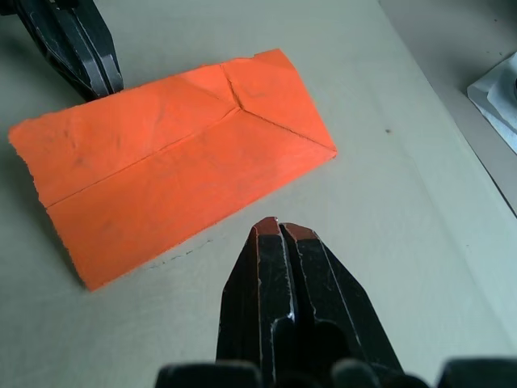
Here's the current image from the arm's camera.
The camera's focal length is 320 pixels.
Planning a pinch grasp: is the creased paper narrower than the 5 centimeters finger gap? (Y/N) N
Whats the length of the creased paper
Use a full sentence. At its longest, the creased paper measures roughly 15.2 centimeters.
